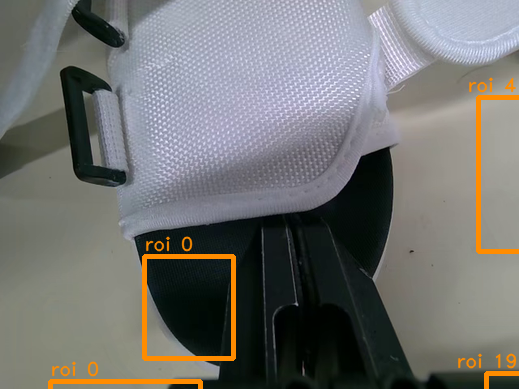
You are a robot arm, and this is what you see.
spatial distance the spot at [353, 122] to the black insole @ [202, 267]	6 centimetres.
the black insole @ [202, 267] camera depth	10 centimetres.
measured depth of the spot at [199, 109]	9 centimetres.
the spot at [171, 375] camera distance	10 centimetres.
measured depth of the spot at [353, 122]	9 centimetres.
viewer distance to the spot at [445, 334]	10 centimetres.
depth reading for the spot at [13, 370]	10 centimetres.
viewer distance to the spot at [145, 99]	10 centimetres.
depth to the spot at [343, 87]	9 centimetres.
